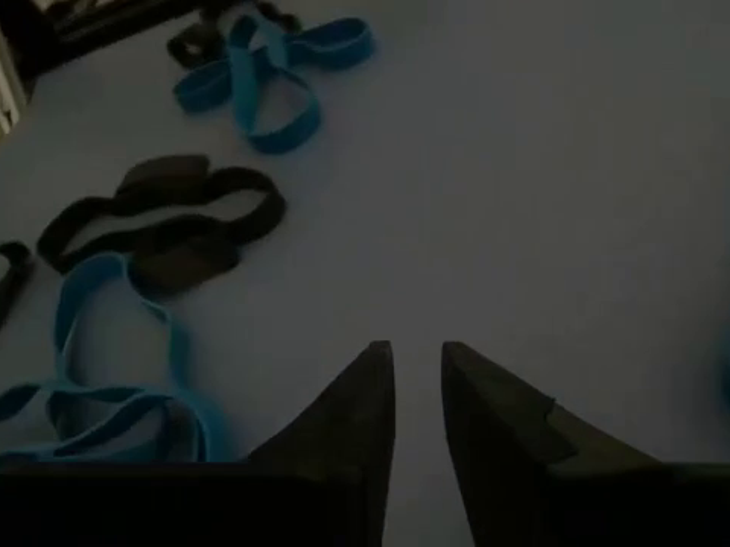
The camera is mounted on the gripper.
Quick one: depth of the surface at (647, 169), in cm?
~19.8 cm.
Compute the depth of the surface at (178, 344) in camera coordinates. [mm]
~208 mm.
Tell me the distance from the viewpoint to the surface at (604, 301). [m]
~0.169 m.
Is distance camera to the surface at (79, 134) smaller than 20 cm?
Nope.
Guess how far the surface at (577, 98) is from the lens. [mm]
~237 mm.
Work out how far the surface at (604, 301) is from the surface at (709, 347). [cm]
~3.3 cm.
